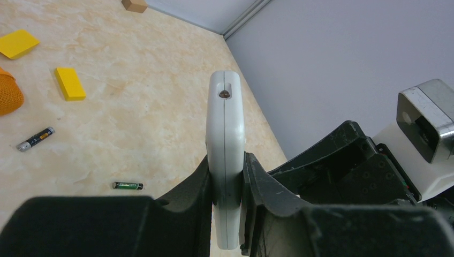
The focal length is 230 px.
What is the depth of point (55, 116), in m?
0.314
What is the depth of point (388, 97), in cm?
69.5
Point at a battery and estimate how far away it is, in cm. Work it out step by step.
Pixel: (117, 184)
Edge pixels: (112, 185), (143, 186)
Size in pixels = √((143 − 112)² + (186 − 185)²) = 31 px
Actual size ≈ 4.4 cm
Depth = focal length × actual size ÷ size in pixels = 230 × 4.4 ÷ 31 = 32.6 cm
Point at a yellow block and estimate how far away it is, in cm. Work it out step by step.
Pixel: (17, 43)
Edge pixels: (13, 32), (23, 55)
Size in pixels = √((23 − 13)² + (55 − 32)²) = 25 px
Actual size ≈ 3.3 cm
Depth = focal length × actual size ÷ size in pixels = 230 × 3.3 ÷ 25 = 30.4 cm
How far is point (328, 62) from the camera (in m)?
0.771
